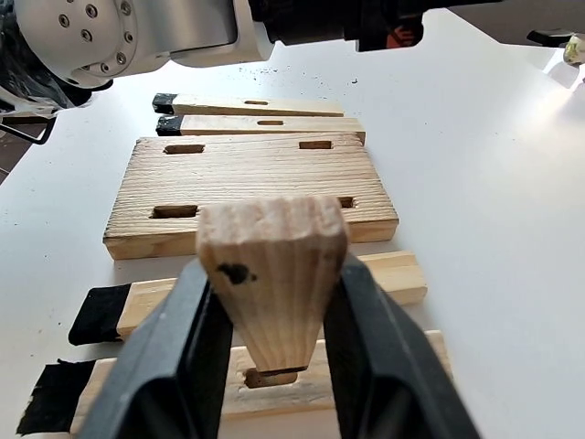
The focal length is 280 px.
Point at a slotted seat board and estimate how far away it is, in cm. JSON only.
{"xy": [175, 176], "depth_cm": 24.0}
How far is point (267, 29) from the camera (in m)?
0.156
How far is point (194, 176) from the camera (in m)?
0.241
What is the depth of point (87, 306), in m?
0.176
